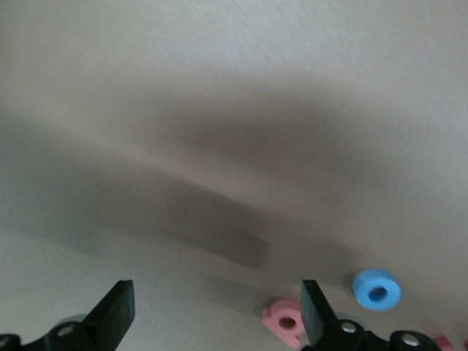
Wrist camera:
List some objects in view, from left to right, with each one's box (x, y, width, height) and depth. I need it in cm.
- pink foam letter: [263, 299, 42, 49], 18.5 cm
- blue foam ring: [352, 269, 49, 42], 17.0 cm

